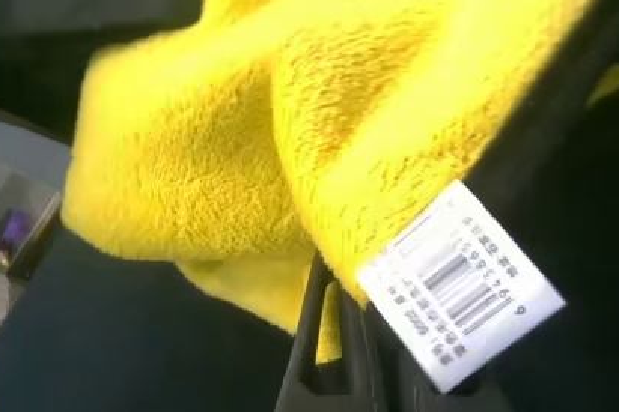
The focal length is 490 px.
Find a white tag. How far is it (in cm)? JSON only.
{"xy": [463, 283], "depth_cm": 7.7}
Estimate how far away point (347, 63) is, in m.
0.102
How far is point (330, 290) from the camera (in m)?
0.104
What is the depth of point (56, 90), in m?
0.168
